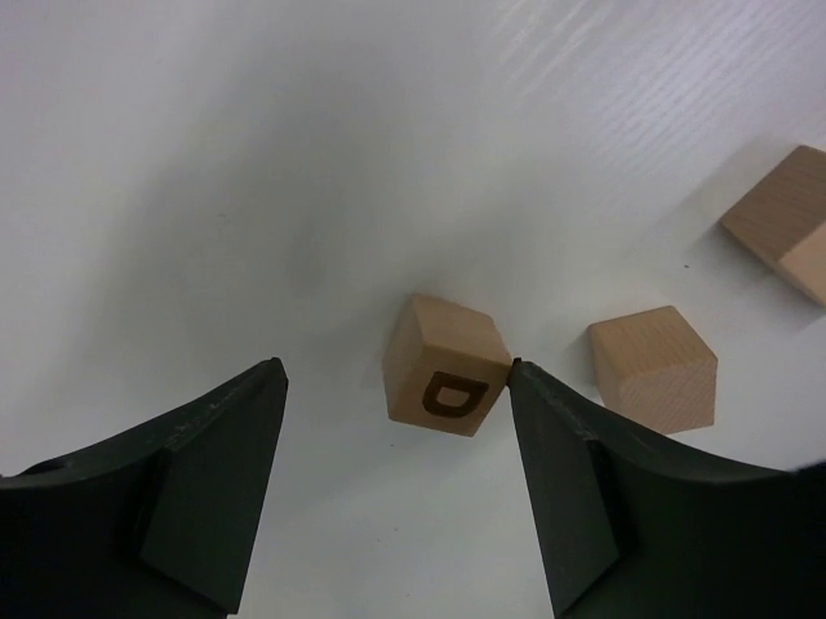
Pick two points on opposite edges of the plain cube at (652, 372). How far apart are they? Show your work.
True size ≈ 3.8 cm
Endpoints: (597, 385), (716, 359)
Size in the image = sqrt((716 - 597)^2 + (385 - 359)^2) = 122 px
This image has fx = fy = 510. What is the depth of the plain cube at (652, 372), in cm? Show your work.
Distance = focal length * true size / size in the image = 510 * 3.8 / 122 = 15.9 cm
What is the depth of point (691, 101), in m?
0.136
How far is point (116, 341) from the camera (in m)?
0.174
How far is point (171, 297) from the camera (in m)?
0.165
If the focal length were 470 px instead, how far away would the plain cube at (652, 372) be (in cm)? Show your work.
Distance = focal length * true size / size in the image = 470 * 3.8 / 122 = 14.6 cm
